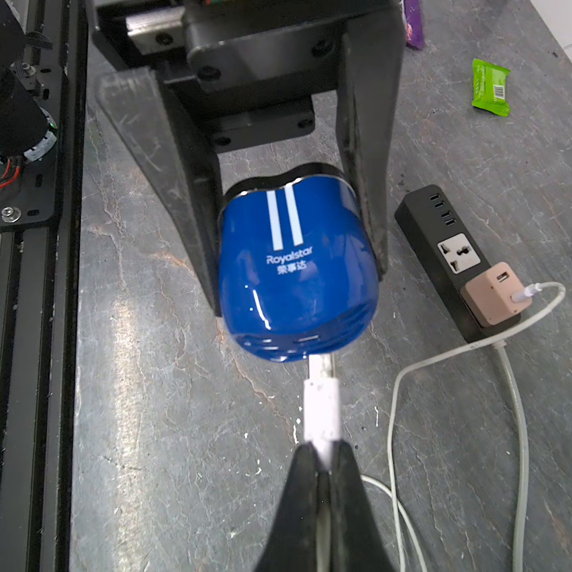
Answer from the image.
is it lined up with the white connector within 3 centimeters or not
yep

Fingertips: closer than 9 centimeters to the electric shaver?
yep

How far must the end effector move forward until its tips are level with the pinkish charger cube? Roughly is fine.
about 18 centimeters

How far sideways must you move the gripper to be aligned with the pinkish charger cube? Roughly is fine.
14 centimeters to the right

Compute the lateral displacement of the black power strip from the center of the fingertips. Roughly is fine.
12 centimeters to the right

